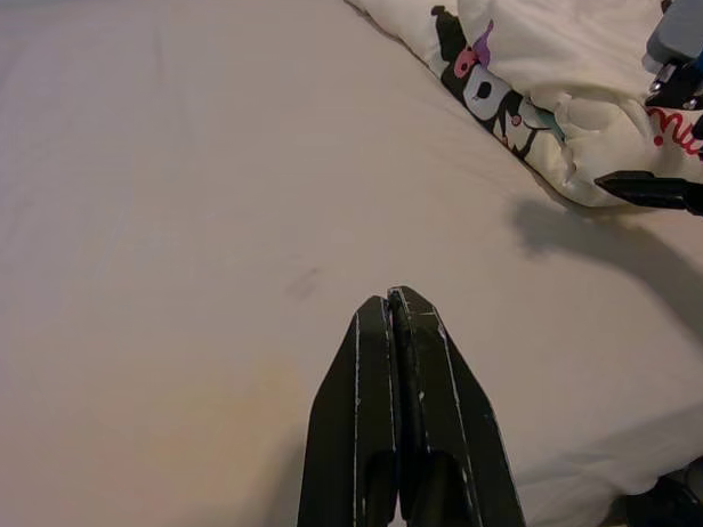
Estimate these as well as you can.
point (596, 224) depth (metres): 0.36
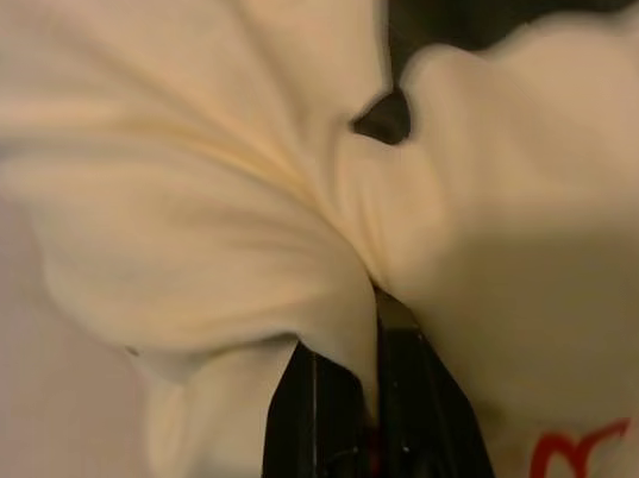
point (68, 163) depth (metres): 0.12
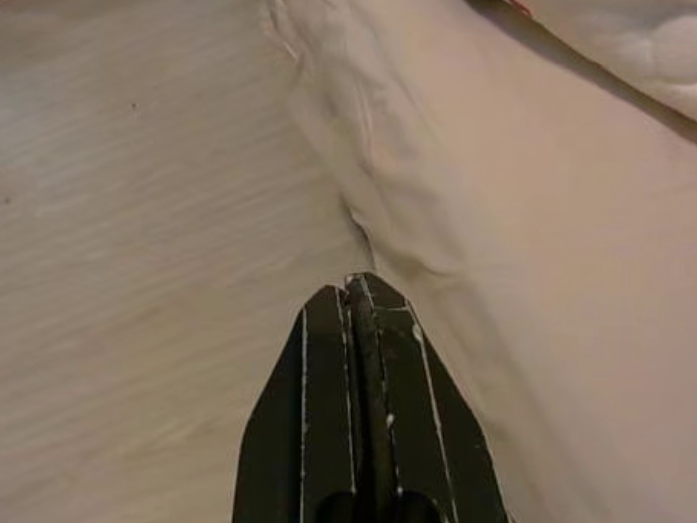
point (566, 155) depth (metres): 0.34
